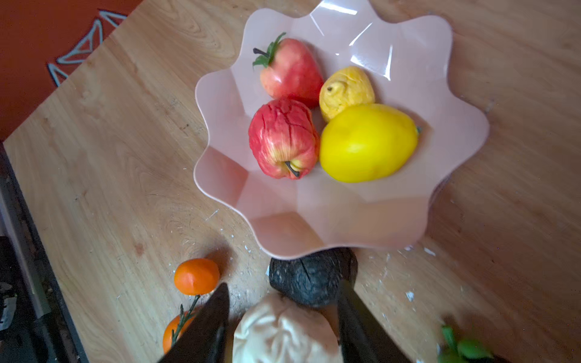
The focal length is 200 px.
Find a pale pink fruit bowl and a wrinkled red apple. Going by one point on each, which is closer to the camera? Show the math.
Pale pink fruit bowl: at (309, 214), depth ≈ 19.9 cm
Wrinkled red apple: at (285, 141), depth ≈ 17.4 cm
Depths: 17.4 < 19.9
Closer to the camera: wrinkled red apple
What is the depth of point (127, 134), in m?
0.313
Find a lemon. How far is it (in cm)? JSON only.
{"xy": [370, 138], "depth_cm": 16.0}
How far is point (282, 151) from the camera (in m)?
0.176
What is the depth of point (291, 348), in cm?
14.9
